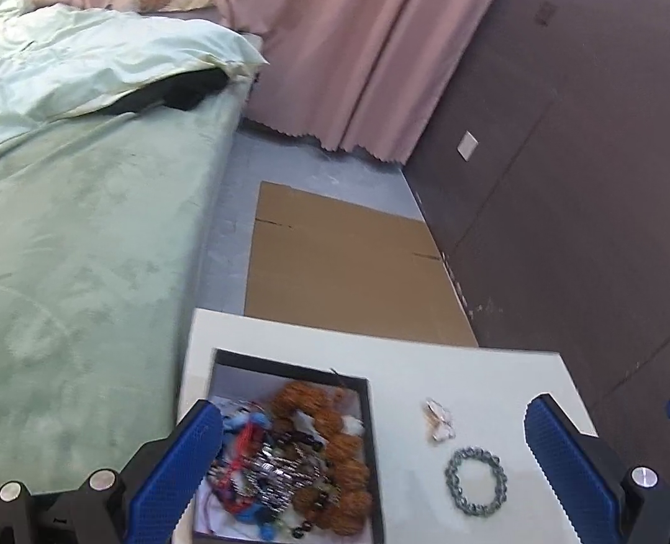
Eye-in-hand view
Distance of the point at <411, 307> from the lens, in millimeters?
Roughly 1145mm
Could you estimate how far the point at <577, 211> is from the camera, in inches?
Roughly 32.7in
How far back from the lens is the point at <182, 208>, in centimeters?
Roughly 42.7cm
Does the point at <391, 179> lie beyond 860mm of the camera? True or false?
True
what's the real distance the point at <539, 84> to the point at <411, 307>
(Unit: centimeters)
Roughly 85.3cm
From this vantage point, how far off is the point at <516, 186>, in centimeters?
Roughly 106.9cm
